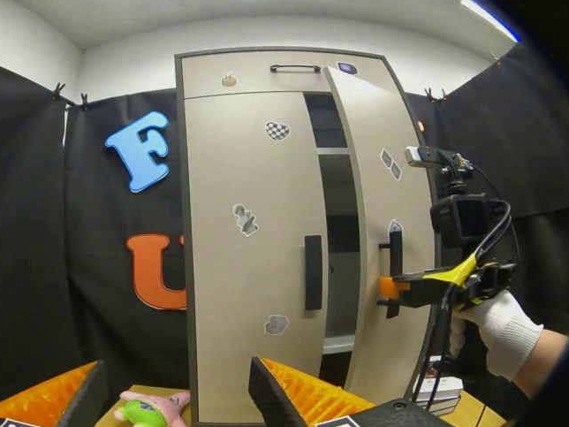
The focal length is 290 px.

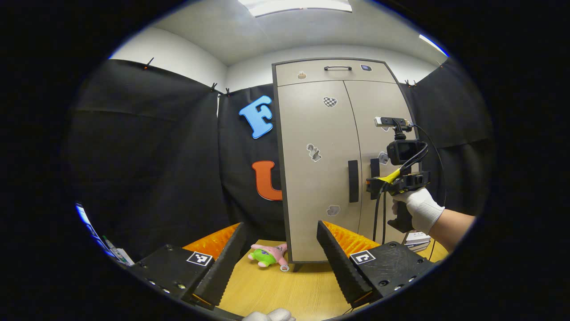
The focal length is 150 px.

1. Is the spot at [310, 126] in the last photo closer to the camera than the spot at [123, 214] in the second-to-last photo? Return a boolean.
True
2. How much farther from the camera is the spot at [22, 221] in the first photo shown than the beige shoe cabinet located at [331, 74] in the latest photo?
16.6 cm.
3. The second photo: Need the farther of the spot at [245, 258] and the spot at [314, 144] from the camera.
The spot at [245, 258].
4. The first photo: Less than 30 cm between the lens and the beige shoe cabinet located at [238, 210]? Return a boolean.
False
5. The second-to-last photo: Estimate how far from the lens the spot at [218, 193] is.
49.4 cm.
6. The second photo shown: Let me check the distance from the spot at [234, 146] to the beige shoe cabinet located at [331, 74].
79.7 cm.
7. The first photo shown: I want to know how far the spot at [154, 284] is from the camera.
87.0 cm.
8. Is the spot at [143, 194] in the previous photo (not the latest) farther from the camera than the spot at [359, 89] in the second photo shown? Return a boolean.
True
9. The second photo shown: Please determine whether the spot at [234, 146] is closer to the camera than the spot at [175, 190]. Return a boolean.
False
